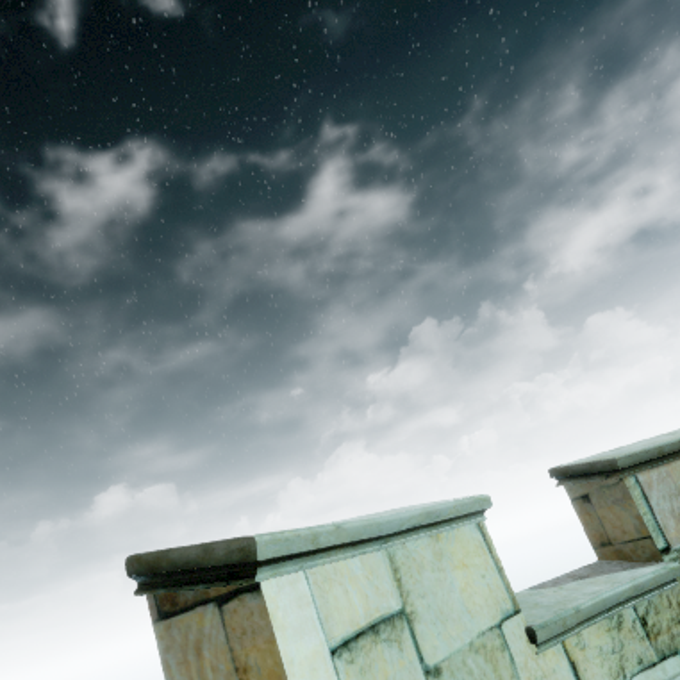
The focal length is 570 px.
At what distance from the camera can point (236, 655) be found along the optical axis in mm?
1826

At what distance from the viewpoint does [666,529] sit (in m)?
4.28

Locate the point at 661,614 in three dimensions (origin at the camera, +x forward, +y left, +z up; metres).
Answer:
(3.90, -2.14, -1.89)

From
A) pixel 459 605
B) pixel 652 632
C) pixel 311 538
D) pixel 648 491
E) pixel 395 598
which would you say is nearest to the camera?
pixel 311 538

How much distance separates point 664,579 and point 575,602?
809mm

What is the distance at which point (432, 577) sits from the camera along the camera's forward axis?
9.55 feet

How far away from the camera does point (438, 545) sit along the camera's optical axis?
3.09m

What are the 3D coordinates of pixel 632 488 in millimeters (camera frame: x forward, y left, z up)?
(4375, -2125, -1143)

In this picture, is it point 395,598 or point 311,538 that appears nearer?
point 311,538

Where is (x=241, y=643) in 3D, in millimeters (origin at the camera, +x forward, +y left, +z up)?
(1826, 343, -1062)

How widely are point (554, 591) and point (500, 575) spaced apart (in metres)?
0.89

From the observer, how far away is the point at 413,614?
2.66 metres

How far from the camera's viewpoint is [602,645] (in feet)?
11.6

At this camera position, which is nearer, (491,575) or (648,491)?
(491,575)

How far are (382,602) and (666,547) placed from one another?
2.74m

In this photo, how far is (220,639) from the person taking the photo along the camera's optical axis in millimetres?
1870

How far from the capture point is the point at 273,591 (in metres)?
1.88

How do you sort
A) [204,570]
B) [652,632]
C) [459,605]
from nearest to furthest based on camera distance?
1. [204,570]
2. [459,605]
3. [652,632]

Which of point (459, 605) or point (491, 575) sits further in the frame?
point (491, 575)

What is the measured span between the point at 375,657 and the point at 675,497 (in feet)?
10.5

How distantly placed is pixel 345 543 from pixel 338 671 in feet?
1.75

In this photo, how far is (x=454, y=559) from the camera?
3.12 metres

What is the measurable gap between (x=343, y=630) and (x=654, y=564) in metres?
3.04
